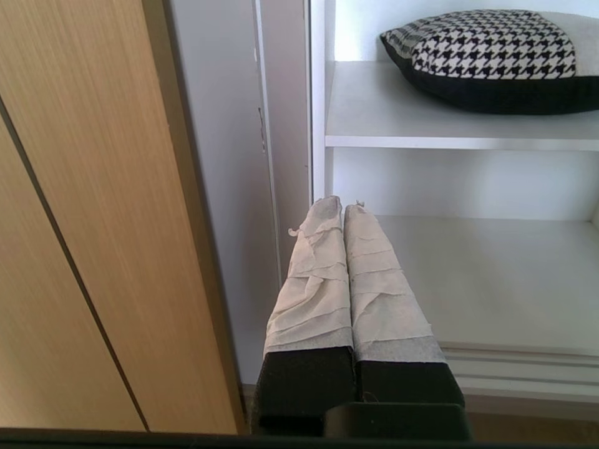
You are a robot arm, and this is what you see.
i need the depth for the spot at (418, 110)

67.7 cm

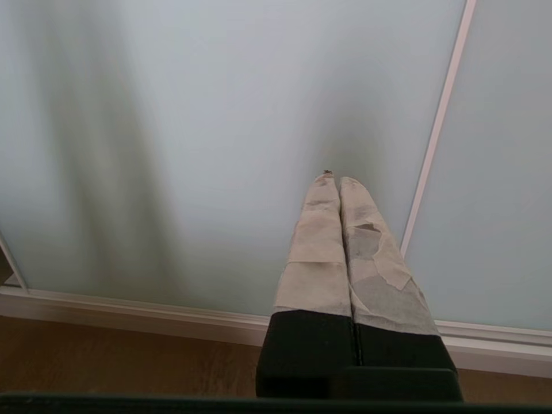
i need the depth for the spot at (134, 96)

59.2 cm

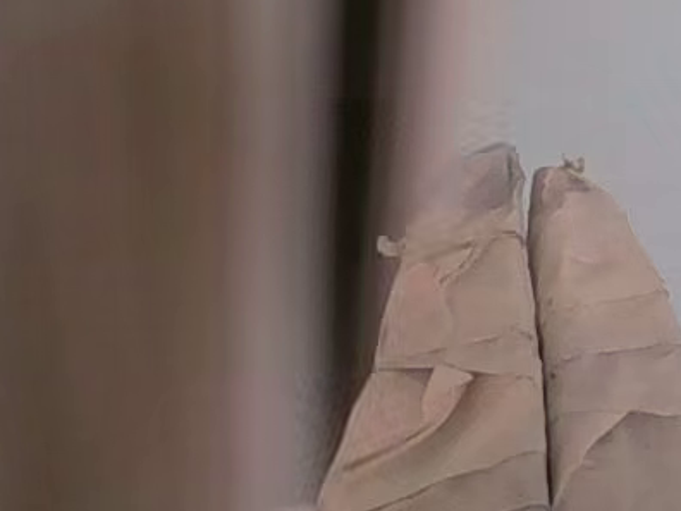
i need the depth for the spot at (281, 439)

41.6 cm

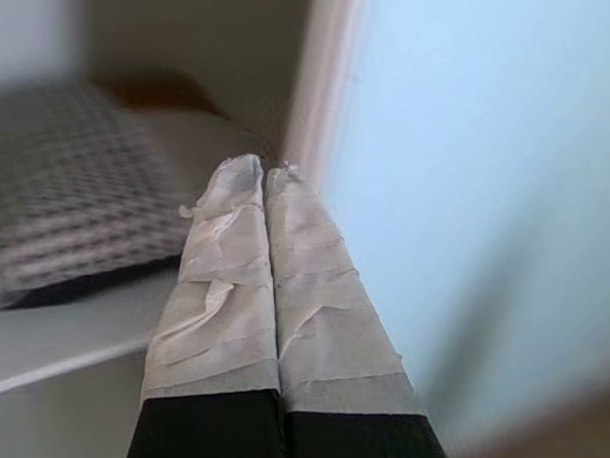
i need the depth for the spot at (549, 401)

128.6 cm

